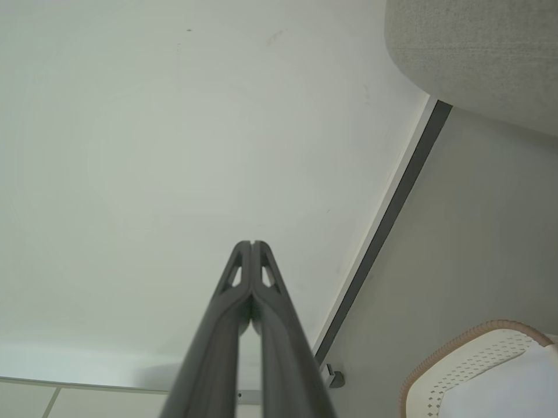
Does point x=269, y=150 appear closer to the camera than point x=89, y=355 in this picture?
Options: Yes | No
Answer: Yes
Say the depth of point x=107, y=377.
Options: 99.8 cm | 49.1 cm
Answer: 99.8 cm
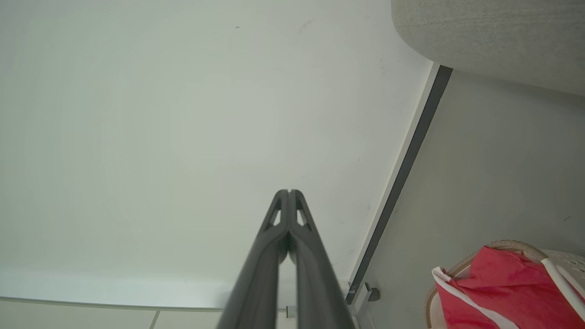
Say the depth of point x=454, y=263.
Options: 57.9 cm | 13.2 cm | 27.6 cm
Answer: 57.9 cm
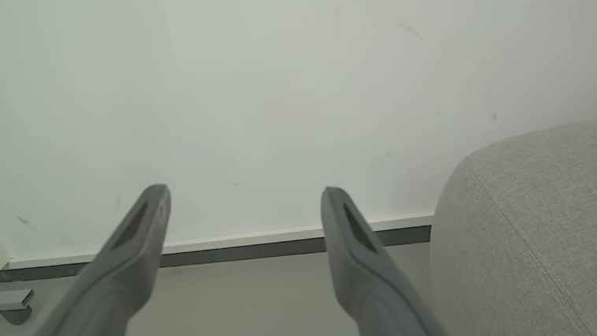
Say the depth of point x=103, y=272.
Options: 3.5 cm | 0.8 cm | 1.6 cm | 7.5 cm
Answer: 7.5 cm
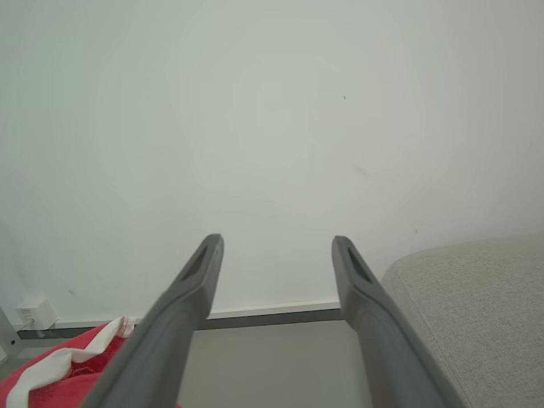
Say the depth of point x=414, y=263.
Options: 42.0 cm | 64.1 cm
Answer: 42.0 cm
